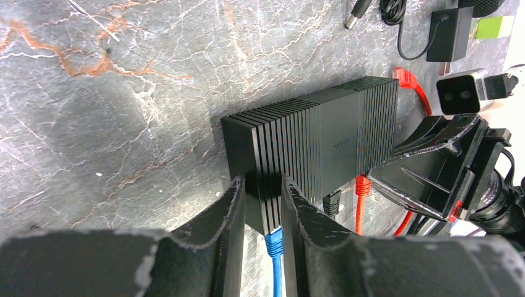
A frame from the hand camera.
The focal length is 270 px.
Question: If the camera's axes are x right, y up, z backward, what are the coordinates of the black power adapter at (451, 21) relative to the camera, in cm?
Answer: (17.4, 12.2, -25.1)

